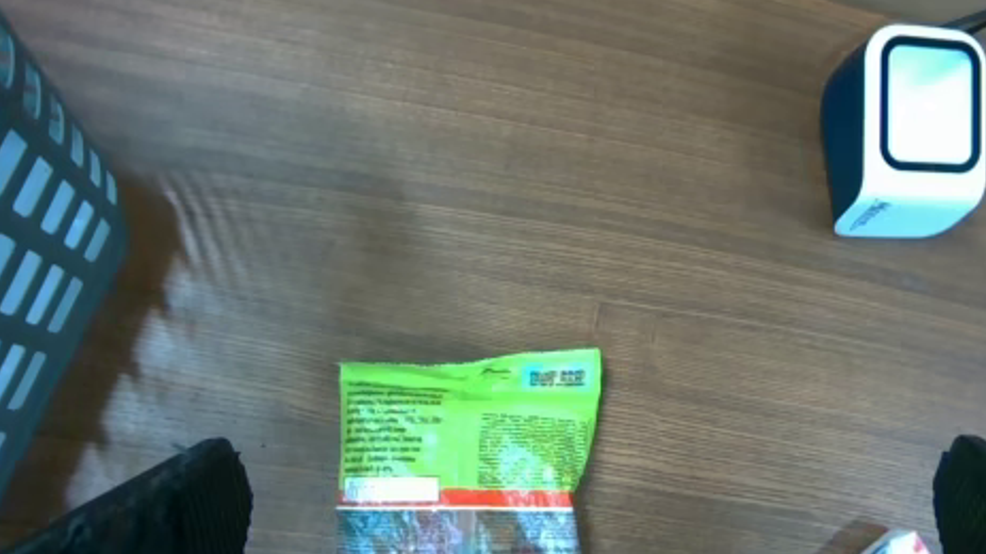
To approach the white barcode scanner, should a gripper at the image's centre head left or right in the picture?
Options: right | left
Answer: right
Suppose the planner mirrors the frame horizontally. Which side, left or right, holds the white barcode scanner?
Options: left | right
Answer: left
